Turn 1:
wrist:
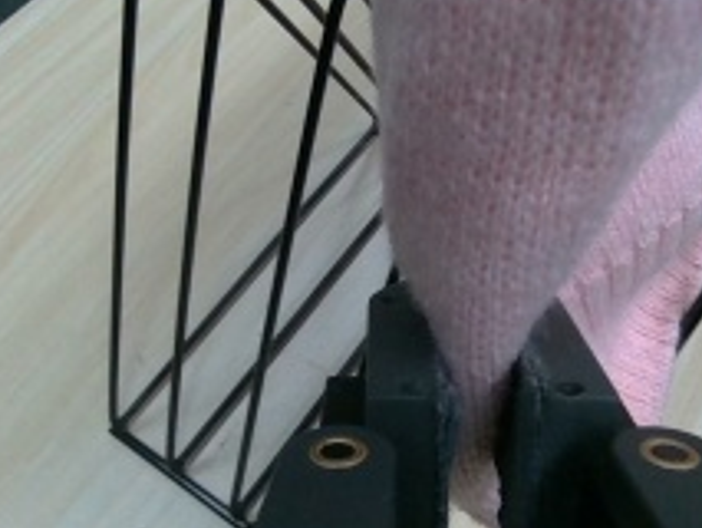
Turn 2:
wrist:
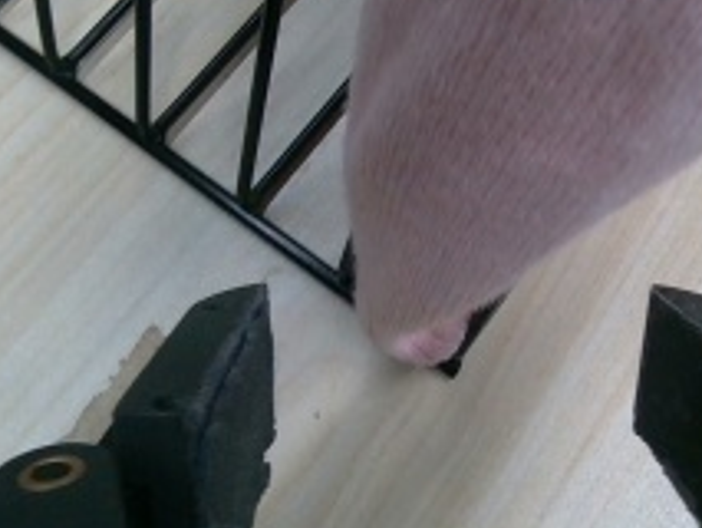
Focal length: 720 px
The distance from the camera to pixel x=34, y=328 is 7.2 inches.
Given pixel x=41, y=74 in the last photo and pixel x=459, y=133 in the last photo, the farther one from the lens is pixel x=41, y=74 in the last photo.
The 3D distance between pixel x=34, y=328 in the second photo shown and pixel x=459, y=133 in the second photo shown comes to 5.6 inches.
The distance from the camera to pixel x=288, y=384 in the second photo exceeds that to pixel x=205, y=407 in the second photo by 4.0 inches.
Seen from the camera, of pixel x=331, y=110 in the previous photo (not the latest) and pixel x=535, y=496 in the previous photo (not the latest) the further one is pixel x=331, y=110 in the previous photo (not the latest).
